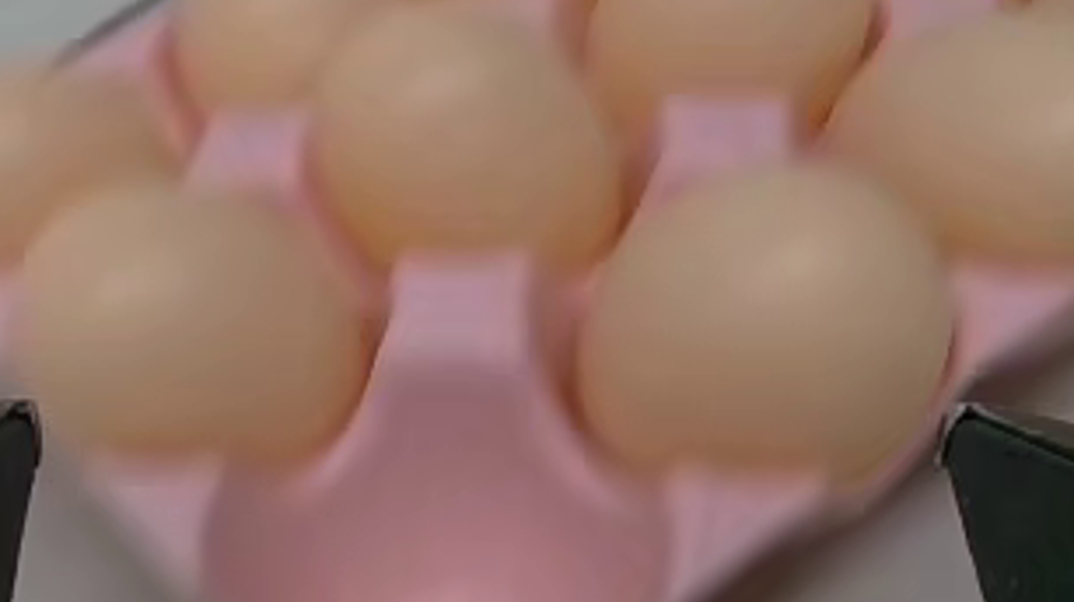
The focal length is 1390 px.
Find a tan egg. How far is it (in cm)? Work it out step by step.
Location: (767, 323)
Opposite edges: (591, 309), (954, 328)
Span in pixels = √((954 - 591)² + (328 - 309)²) = 363 px
Actual span ≈ 4.0 cm
Depth = focal length · actual span / span in pixels = 1390 · 4.0 / 363 = 15.3 cm
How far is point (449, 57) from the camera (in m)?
0.177
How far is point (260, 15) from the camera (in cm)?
20.3
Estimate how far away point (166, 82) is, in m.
0.213
